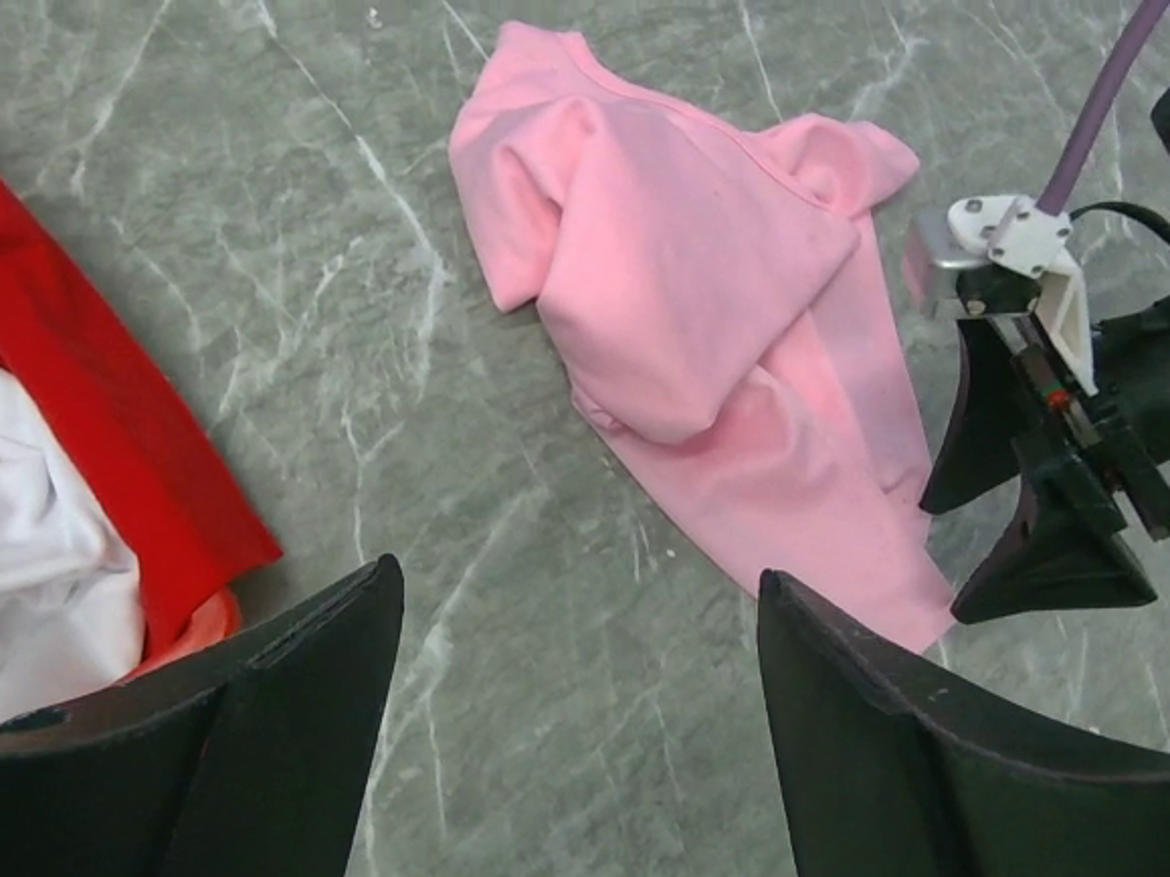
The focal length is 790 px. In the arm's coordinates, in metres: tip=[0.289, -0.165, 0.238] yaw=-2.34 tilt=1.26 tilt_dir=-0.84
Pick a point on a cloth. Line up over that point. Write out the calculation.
Cloth: pixel (696, 261)
Going straight down, the gripper lands at: (489, 705)
Offset right in the image ≈ 0.080 m
Offset up in the image ≈ 0.206 m
Image right, in the arm's axes = (cos(yaw), sin(yaw)) = (cos(-2.34), sin(-2.34)) = (-0.696, -0.718)
Image up, in the arm's axes = (-sin(yaw), cos(yaw)) = (0.718, -0.696)
Move = offset right × image right + offset up × image up = 0.080 × (-0.696, -0.718) + 0.206 × (0.718, -0.696) = (0.092, -0.201) m
Goal = tip + move = (0.289, -0.165) + (0.092, -0.201) = (0.381, -0.366) m
Length of the move = √(0.092² + (-0.201)²) = 0.221 m
Lined up already (within 0.02 m)? 0.221 ≥ 0.02, so no
